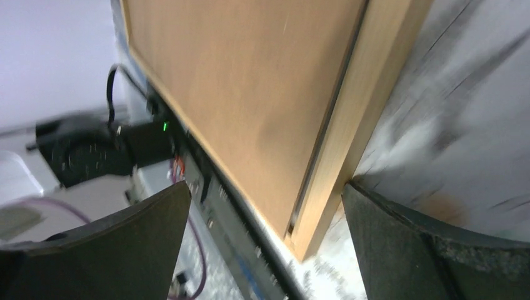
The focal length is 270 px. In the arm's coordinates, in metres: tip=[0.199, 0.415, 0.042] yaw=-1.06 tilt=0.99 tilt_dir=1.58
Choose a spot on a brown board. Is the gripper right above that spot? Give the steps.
Brown board: pixel (240, 59)
Going straight down, the gripper lands at: (297, 173)
Error right in the image ~ -0.059 m
Error up in the image ~ 0.060 m
Image right, in the arm's axes = (cos(yaw), sin(yaw)) = (cos(-1.06), sin(-1.06)) = (0.489, -0.872)
Image up, in the arm's axes = (-sin(yaw), cos(yaw)) = (0.872, 0.489)
Move = error right * image right + error up * image up = -0.059 * (0.489, -0.872) + 0.060 * (0.872, 0.489) = (0.023, 0.081) m
Goal = tip + move = (0.199, 0.415) + (0.023, 0.081) = (0.222, 0.496) m
Length of the move = sqrt(0.023**2 + 0.081**2) = 0.084 m
Lined up (within 0.02 m)? 0.084 >= 0.02, so no
